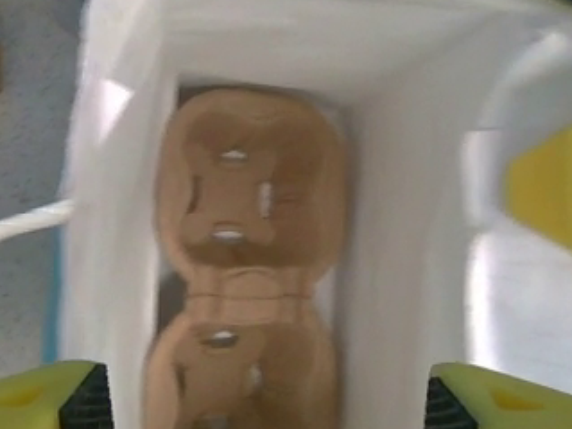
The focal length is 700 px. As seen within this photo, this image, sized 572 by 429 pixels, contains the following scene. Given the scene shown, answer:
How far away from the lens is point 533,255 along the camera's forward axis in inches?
7.79

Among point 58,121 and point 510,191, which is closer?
point 510,191

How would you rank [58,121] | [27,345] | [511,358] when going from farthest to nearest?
[58,121]
[27,345]
[511,358]

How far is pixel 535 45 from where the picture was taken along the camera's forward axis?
18.3cm

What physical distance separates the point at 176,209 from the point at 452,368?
0.907 feet

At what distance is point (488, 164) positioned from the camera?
20.7 cm

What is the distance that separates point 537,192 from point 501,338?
4.3 centimetres

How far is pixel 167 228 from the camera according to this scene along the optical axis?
1.152 feet

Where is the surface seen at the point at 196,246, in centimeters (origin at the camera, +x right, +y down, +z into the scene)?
(-4.5, 1.6, 35.2)

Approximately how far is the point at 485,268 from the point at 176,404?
20.6 cm

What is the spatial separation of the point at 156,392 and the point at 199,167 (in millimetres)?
110

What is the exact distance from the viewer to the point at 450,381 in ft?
0.283

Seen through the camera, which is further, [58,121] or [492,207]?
[58,121]

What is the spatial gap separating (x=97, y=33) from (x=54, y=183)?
0.321m

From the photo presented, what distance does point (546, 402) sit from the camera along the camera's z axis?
80mm

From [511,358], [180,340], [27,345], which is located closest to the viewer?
[511,358]

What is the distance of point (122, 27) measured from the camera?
169mm

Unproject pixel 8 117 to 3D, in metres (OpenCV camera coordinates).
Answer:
(-0.191, -0.066, 0.468)

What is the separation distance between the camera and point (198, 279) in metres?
0.353

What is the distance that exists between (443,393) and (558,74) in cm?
12.6

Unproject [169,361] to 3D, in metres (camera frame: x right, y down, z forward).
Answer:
(-0.057, 0.071, 0.347)

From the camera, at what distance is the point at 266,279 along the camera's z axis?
0.366m

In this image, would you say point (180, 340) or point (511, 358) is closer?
point (511, 358)
